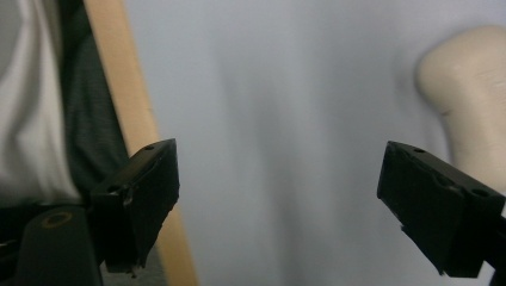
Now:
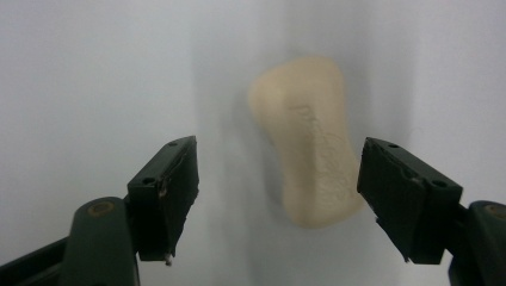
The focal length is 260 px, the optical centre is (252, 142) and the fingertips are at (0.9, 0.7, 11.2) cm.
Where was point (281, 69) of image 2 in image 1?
[451, 44]
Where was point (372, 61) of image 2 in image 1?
out of view
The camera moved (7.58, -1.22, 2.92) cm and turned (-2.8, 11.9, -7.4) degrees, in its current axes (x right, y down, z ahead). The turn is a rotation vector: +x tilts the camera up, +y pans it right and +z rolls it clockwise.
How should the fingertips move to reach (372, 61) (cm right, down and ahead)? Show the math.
Same point in image 1: out of view, so can't triangulate
Depth by eye ≈ 15.4 cm
Right of the camera = (x - centre x) × depth / focal length = (372 - 252) × 15.4 / 260 = 7.1 cm
Down from the camera = (y - centre y) × depth / focal length = (61 - 142) × 15.4 / 260 = -4.8 cm
Offset = (right, down, depth) - fingertips = (7.1, -4.8, 15.4) - (0.9, 0.7, 11.2) = (6.2, -5.5, 4.2) cm
Between the fingers? no
